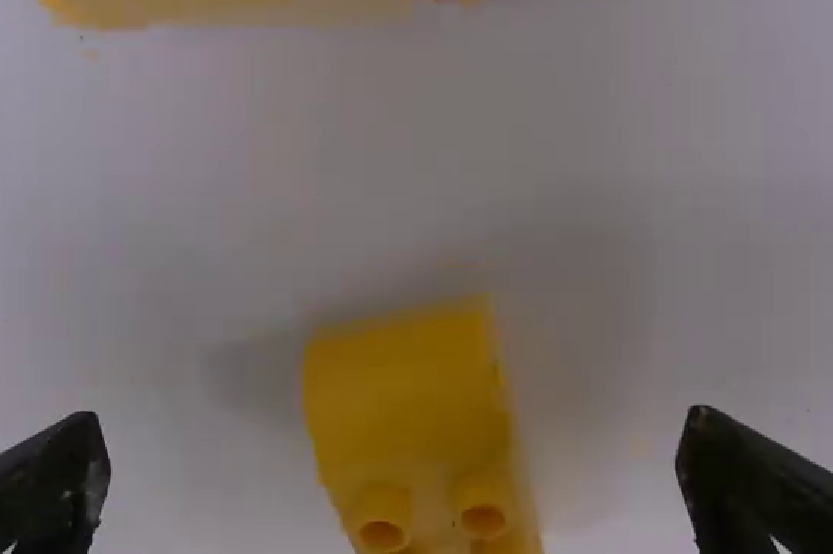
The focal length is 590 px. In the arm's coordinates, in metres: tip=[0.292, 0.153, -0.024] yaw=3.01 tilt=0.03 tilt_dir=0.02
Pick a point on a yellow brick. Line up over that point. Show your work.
Yellow brick: pixel (411, 408)
Going straight down, the gripper lands at: (394, 443)
Error right in the image ≈ 0.003 m
Error up in the image ≈ 0.010 m
Image right, in the arm's axes = (cos(yaw), sin(yaw)) = (cos(3.01), sin(3.01)) = (-0.991, 0.131)
Image up, in the arm's axes = (-sin(yaw), cos(yaw)) = (-0.131, -0.991)
Move = error right * image right + error up * image up = 0.003 * (-0.991, 0.131) + 0.010 * (-0.131, -0.991) = (-0.004, -0.010) m
Target = tip + move = (0.292, 0.153) + (-0.004, -0.010) = (0.288, 0.143) m
Distance to move = sqrt((-0.004)^2 + (-0.010)^2) = 0.011 m
Already lined up (within 0.02 m)? 0.011 < 0.02, so yes
